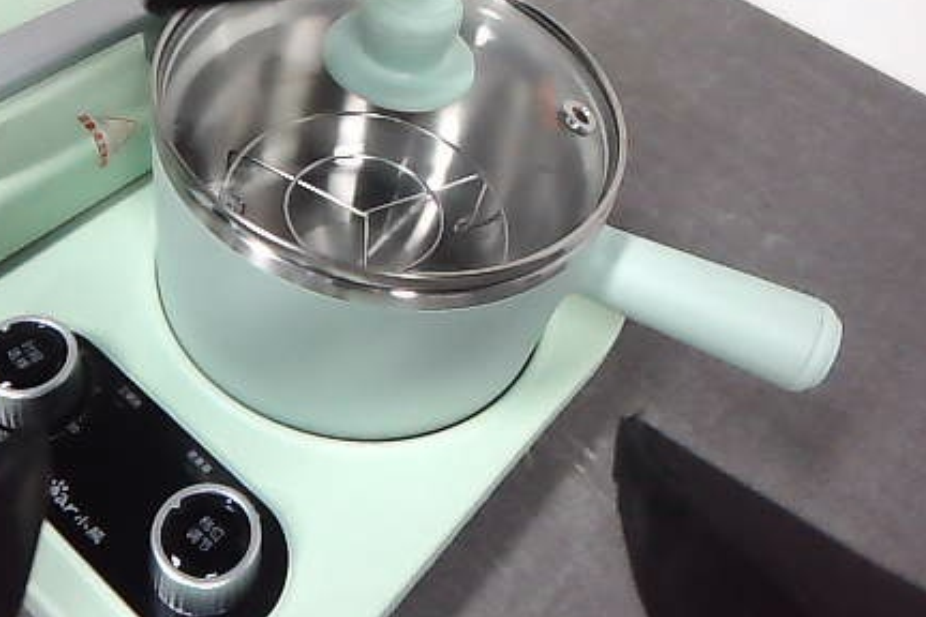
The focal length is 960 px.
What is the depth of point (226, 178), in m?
0.36
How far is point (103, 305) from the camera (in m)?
0.36
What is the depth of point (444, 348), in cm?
29.4
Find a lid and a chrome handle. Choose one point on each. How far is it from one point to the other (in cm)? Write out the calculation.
Lid: at (260, 116), depth ≈ 36.3 cm
Chrome handle: at (18, 58), depth ≈ 33.4 cm
Offset across the image ≈ 8.3 cm
Depth offset = 36.3 − 33.4 = 2.9 cm
Total distance = √(offset across the image² + depth offset²) = √(8.3² + 2.9²) = 8.8 cm
